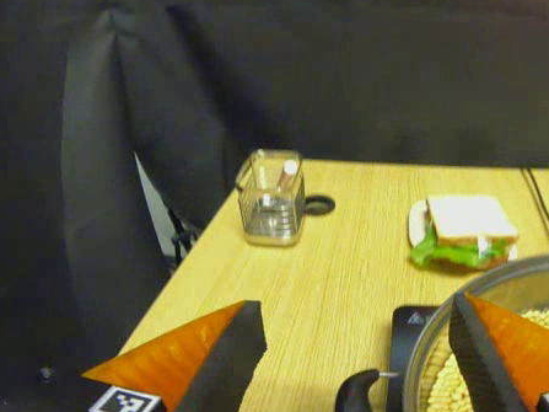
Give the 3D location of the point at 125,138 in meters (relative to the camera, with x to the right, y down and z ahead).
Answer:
(-0.284, -0.131, 0.697)

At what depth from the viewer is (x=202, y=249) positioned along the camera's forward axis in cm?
50.0

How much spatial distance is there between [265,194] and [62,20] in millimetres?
459

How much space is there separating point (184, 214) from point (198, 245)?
1.239ft

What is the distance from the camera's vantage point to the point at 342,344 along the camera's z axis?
357 millimetres

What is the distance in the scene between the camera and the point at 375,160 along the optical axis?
2.366ft

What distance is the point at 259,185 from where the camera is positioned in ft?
1.57

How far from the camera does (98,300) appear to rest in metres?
0.66

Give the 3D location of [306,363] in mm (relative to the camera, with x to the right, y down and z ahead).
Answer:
(23, 169, 344)

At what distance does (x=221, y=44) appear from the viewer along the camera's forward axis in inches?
25.80

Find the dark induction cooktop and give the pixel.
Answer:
(414, 327)

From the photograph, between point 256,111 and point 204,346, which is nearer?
point 204,346

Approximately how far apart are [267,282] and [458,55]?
1.630 ft

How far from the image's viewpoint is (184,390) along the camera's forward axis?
9.0 cm

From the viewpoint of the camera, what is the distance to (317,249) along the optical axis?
1.578 ft

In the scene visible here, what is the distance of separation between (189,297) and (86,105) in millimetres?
410

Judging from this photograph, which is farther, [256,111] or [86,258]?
[256,111]

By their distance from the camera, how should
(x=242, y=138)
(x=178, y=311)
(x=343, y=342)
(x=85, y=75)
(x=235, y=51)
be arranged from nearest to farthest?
(x=343, y=342)
(x=178, y=311)
(x=85, y=75)
(x=235, y=51)
(x=242, y=138)
